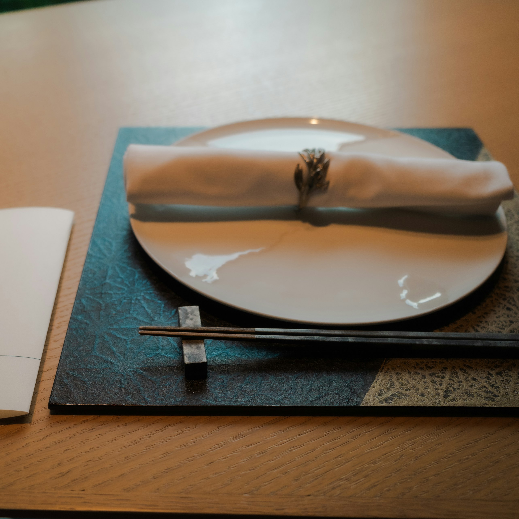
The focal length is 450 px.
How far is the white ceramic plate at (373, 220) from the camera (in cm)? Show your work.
Edges: (131, 220), (506, 222)
Physical size ≈ 32.2 cm
Size in pixels = √((506 − 131)² + (222 − 220)²) = 375 px
Distance from the camera = focal length × physical size / size in pixels = 450 × 32.2 / 375 = 38.6 cm
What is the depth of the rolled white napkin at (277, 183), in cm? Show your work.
Edges: (125, 173), (512, 188)
Physical size ≈ 35.4 cm
Size in pixels = √((512 − 125)² + (188 − 173)²) = 387 px
Distance from the camera = focal length × physical size / size in pixels = 450 × 35.4 / 387 = 41.2 cm
